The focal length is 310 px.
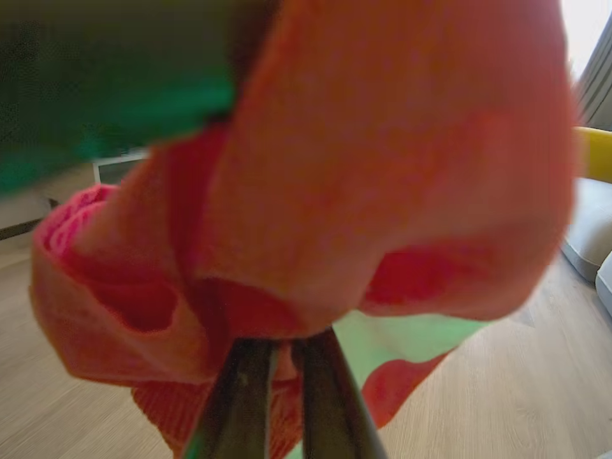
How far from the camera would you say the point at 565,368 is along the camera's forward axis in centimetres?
94.2

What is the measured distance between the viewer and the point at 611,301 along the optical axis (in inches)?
46.43

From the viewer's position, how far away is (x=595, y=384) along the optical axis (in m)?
0.896

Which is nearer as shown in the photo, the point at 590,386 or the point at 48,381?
the point at 48,381

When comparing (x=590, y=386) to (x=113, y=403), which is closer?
(x=113, y=403)

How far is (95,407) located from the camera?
616 millimetres

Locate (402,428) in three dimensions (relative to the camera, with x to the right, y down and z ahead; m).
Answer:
(0.208, 0.429, 0.692)

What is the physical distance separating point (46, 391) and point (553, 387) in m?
1.238

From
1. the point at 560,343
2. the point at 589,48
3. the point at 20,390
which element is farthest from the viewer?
the point at 589,48

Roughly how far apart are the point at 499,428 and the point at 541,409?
0.157 metres

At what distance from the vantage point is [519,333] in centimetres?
105.9

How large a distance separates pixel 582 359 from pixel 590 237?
0.716 m

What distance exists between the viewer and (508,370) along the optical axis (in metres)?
0.904

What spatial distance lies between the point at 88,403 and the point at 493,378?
98.3 centimetres

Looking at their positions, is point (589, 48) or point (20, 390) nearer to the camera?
point (20, 390)

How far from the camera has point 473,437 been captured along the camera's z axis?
698 millimetres

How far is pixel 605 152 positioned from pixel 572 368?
1.852 meters

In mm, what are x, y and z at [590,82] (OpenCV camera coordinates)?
(2326, -1202, 2631)

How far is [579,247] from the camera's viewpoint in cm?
148.9

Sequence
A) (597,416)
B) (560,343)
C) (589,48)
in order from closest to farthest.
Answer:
(597,416), (560,343), (589,48)

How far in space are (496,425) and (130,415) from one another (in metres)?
0.798

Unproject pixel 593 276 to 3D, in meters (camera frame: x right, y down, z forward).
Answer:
(1.228, 0.201, 1.398)

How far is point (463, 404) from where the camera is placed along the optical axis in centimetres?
77.4
